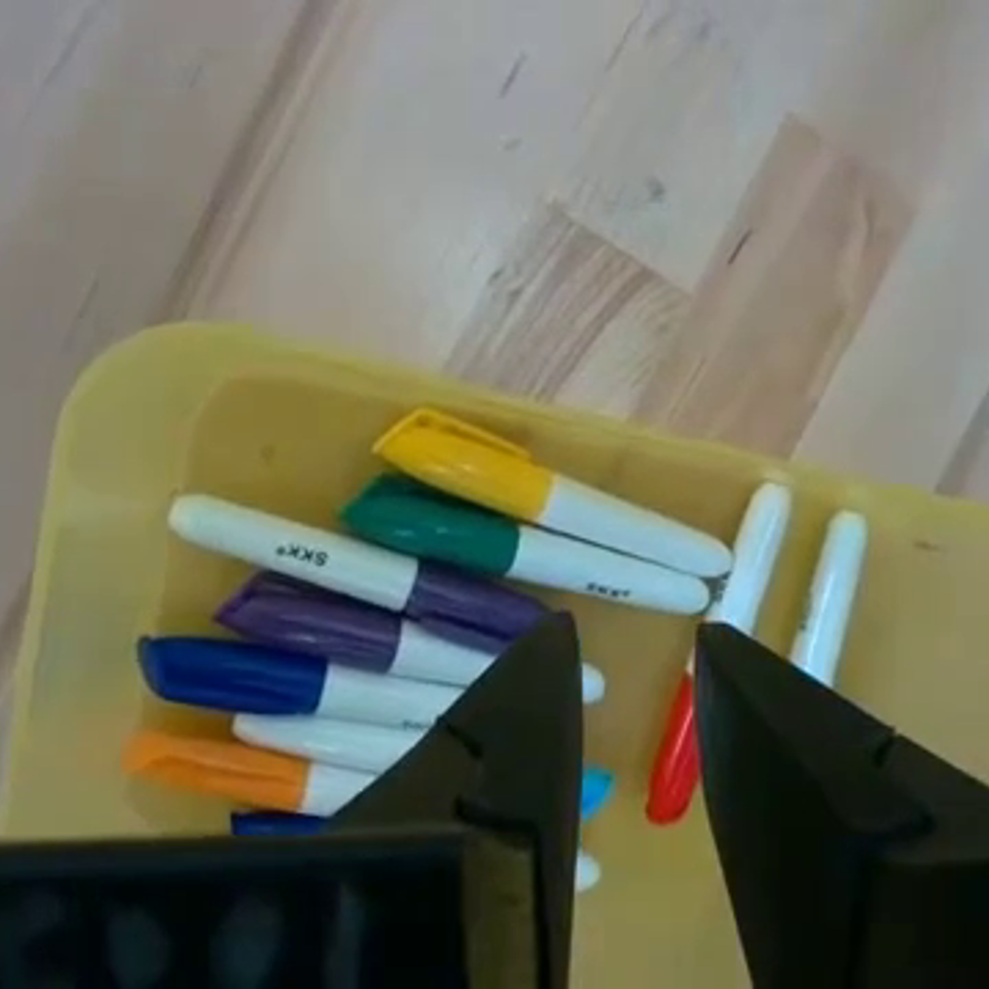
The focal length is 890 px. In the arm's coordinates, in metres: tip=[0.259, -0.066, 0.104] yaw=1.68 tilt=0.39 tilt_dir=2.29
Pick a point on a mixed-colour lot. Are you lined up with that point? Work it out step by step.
Mixed-colour lot: pixel (424, 594)
Spot straight below the gripper: (489, 545)
Offset right in the picture ~ -0.014 m
Offset up in the picture ~ -0.011 m
Picture right, in the arm's axes = (cos(yaw), sin(yaw)) = (cos(1.68), sin(1.68)) = (-0.109, 0.994)
Picture up, in the arm's axes = (-sin(yaw), cos(yaw)) = (-0.994, -0.109)
Move = offset right * picture right + offset up * picture up = -0.014 * (-0.109, 0.994) + (-0.011) * (-0.994, -0.109) = (0.012, -0.013) m
Target = tip + move = (0.259, -0.066) + (0.012, -0.013) = (0.271, -0.079) m
Length of the move = sqrt(0.012**2 + (-0.013)**2) = 0.018 m
Lined up (within 0.02 m)? 0.018 < 0.02, so yes
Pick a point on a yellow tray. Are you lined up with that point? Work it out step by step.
Yellow tray: pixel (152, 413)
Spot straight below the gripper: (489, 545)
Offset right in the picture ~ -0.066 m
Offset up in the picture ~ 0.028 m
Picture right, in the arm's axes = (cos(yaw), sin(yaw)) = (cos(1.68), sin(1.68)) = (-0.109, 0.994)
Picture up, in the arm's axes = (-sin(yaw), cos(yaw)) = (-0.994, -0.109)
Move = offset right * picture right + offset up * picture up = -0.066 * (-0.109, 0.994) + 0.028 * (-0.994, -0.109) = (-0.021, -0.069) m
Target = tip + move = (0.259, -0.066) + (-0.021, -0.069) = (0.238, -0.135) m
Length of the move = sqrt((-0.021)**2 + (-0.069)**2) = 0.072 m
Lined up (within 0.02 m)? 0.072 >= 0.02, so no
